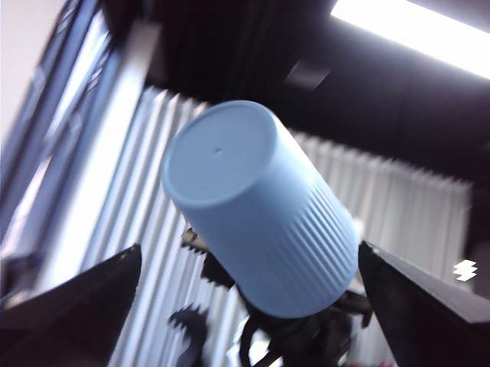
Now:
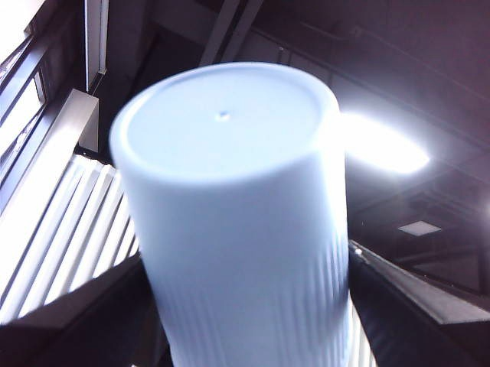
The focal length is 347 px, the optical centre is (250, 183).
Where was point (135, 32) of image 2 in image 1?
out of view
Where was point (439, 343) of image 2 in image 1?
on the gripper
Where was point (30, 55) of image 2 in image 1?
out of view
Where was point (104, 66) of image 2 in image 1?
out of view
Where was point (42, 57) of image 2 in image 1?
out of view
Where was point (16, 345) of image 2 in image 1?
on the gripper
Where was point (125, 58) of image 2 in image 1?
out of view
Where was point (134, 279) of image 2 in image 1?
on the gripper
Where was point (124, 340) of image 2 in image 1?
on the gripper
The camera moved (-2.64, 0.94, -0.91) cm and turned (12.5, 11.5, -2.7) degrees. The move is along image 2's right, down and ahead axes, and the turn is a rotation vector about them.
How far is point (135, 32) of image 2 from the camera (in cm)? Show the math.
Match in image 1: out of view, so can't triangulate
Estimated depth ≈ 222.0 cm
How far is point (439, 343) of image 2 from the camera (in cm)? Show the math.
Match in image 1: it moves with the camera, so can't triangulate
Estimated depth ≈ 8.1 cm
